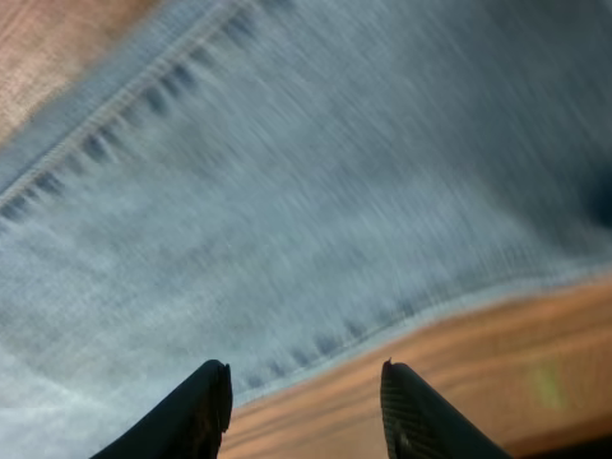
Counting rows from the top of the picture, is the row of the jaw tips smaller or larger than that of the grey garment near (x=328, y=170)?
larger
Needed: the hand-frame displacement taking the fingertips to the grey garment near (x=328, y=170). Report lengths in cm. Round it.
1 cm right, 3 cm up, 7 cm forward
